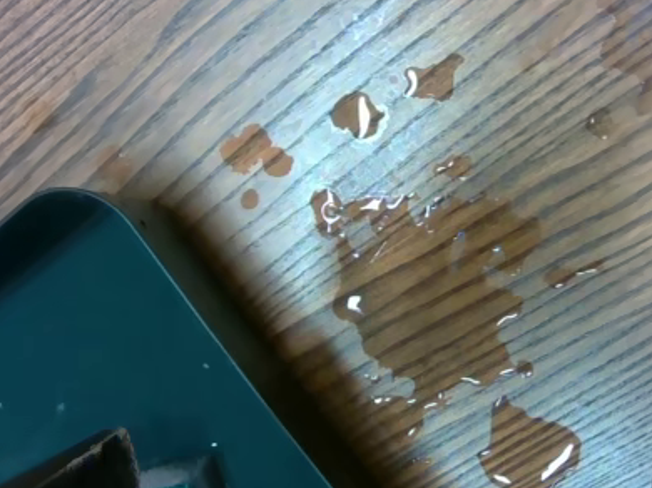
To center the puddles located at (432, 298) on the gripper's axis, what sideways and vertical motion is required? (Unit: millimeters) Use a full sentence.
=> Aligning the claw with the puddles located at (432, 298) in the gripper's own frame takes 14 millimeters to the right and 27 millimeters down.
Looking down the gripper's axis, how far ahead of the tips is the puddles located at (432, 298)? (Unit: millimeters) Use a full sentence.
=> Counting only the direction the gripper points, the puddles located at (432, 298) are ahead of the jaw tips by 109 millimeters.
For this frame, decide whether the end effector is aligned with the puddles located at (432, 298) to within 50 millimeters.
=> Yes
